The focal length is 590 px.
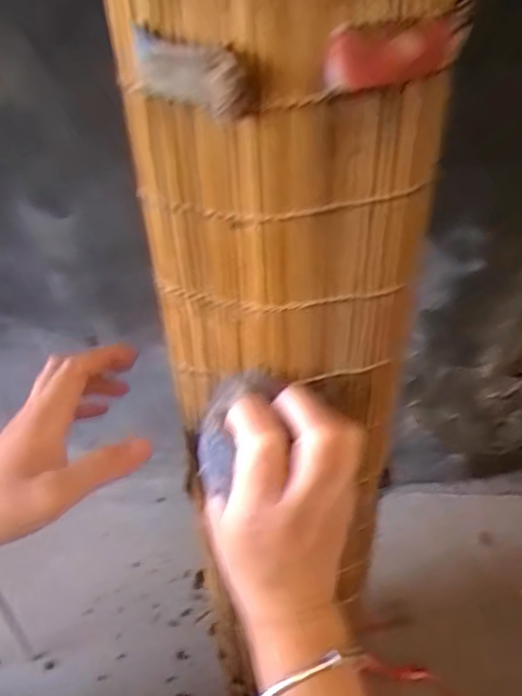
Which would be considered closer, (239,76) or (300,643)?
(239,76)

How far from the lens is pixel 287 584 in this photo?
311 mm

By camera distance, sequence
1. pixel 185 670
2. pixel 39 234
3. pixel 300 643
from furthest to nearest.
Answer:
pixel 185 670 > pixel 39 234 > pixel 300 643

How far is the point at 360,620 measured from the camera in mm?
764

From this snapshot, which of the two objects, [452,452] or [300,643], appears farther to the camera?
[452,452]

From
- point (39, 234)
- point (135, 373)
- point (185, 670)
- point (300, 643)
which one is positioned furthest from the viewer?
point (185, 670)

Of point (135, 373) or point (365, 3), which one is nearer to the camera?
point (365, 3)

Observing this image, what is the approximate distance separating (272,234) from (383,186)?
5.3cm

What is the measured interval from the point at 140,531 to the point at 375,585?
336 mm

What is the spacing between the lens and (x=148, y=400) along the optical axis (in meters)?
0.66

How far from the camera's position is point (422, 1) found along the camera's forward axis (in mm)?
224

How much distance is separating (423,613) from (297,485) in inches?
24.38

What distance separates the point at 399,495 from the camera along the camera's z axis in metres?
0.85

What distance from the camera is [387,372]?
33.9 cm

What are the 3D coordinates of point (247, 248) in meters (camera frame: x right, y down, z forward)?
(-0.006, -0.045, 0.270)

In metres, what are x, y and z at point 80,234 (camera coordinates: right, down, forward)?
(-0.146, -0.092, 0.478)

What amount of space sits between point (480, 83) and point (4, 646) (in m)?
0.83

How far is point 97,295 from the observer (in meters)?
0.53

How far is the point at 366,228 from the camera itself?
0.900 feet

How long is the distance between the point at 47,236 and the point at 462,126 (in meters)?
0.32

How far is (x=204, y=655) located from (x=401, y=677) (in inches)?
9.74

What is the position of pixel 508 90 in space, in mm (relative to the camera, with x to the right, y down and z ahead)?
(142, -147, 343)

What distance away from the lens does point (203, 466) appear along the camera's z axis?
12.36 inches
